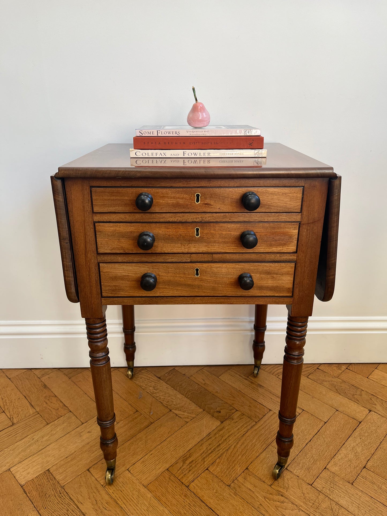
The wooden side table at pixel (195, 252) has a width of 52.1 centimeters.
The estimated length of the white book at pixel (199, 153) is 26.3 centimeters.
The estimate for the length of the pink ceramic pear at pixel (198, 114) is 8.7 centimeters.
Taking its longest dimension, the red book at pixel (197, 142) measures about 25.1 centimeters.
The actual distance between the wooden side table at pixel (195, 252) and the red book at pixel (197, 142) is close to 21.3 centimeters.
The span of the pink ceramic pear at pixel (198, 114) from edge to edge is 4.7 centimeters.
